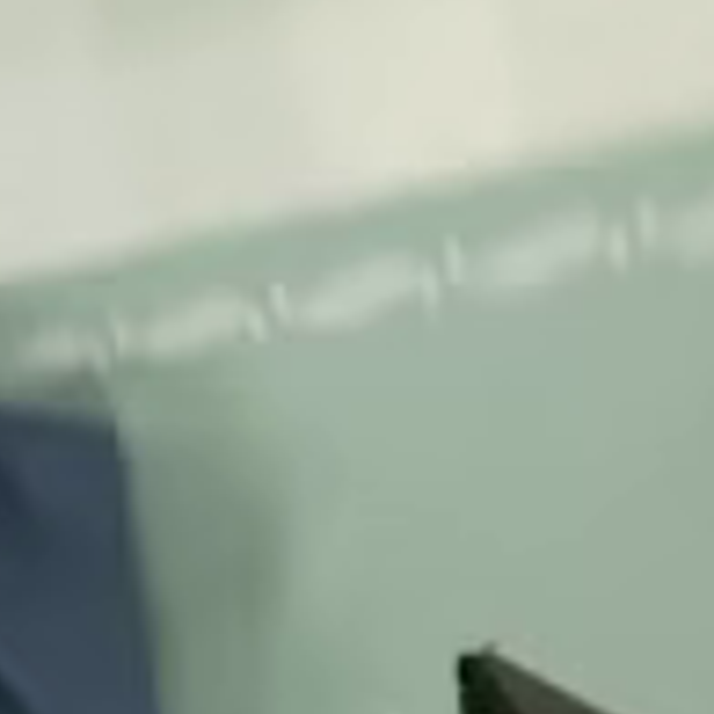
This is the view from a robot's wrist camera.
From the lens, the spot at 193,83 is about 0.348 m away.
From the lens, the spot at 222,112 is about 0.347 m away.
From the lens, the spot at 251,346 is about 0.347 m away.
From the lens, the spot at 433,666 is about 0.338 m away.
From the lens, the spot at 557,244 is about 0.330 m away.
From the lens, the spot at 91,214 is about 0.355 m away.
